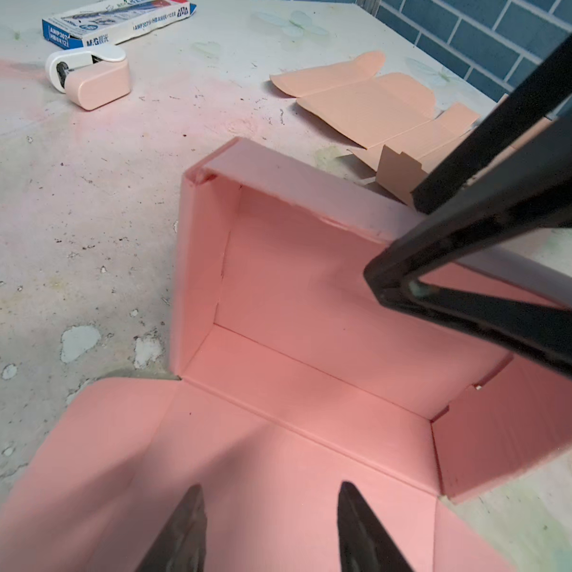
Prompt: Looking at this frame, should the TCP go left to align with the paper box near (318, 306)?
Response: nope

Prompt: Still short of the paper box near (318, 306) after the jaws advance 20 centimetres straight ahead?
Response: nope

